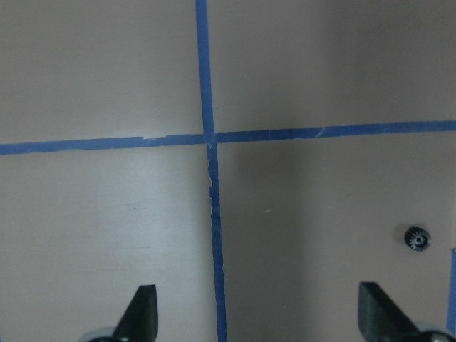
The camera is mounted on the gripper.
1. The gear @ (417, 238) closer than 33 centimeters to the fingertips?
yes
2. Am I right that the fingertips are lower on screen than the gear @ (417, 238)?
yes
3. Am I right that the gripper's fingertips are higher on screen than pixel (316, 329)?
yes
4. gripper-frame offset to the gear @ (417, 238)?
16.9 centimeters to the right; 2.5 centimeters down; 16.0 centimeters forward
